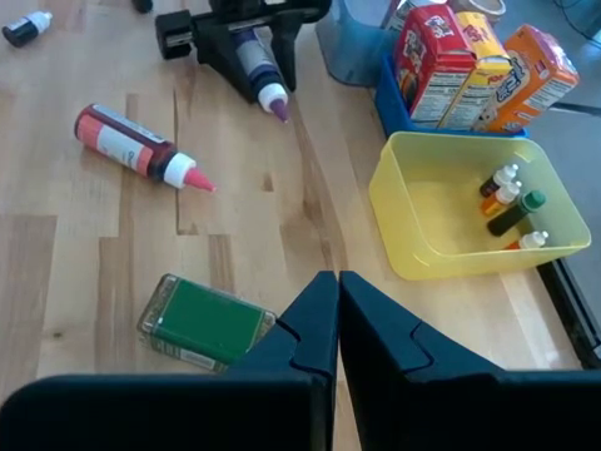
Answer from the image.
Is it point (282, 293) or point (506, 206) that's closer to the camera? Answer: point (282, 293)
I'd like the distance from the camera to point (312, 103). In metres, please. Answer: 0.449 m
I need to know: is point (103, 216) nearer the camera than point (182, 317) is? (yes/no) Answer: no
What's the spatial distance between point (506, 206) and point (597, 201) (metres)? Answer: 1.961 m
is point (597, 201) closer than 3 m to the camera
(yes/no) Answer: yes
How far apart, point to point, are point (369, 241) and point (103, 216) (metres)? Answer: 0.229 m
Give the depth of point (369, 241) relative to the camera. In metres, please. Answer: 0.379 m
